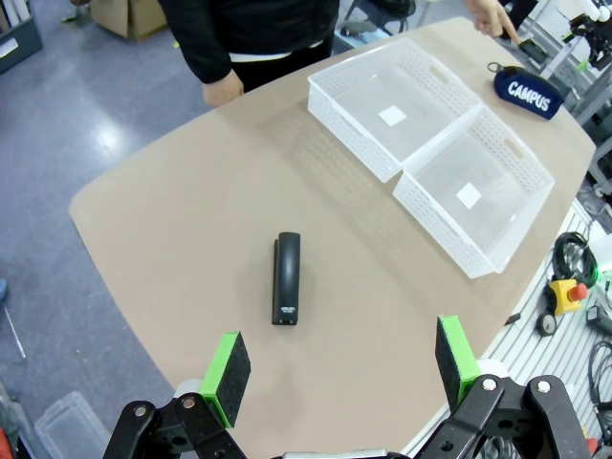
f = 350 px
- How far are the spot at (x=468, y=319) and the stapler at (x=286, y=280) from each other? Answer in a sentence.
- That's roughly 11.7 inches.
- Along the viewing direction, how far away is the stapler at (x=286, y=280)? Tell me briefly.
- Somewhere near 16.5 inches.
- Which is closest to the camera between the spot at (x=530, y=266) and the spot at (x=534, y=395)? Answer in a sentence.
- The spot at (x=534, y=395) is closer.
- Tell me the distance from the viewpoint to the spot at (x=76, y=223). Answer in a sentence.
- It's about 17.5 inches away.
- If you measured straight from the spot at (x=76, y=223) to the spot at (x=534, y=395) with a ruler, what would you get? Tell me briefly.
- Roughly 21.9 inches in a straight line.
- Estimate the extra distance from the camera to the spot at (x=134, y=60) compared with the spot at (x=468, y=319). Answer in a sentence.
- The spot at (x=134, y=60) is farther by 50.1 inches.
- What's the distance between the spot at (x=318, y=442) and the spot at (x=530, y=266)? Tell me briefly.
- 19.0 inches
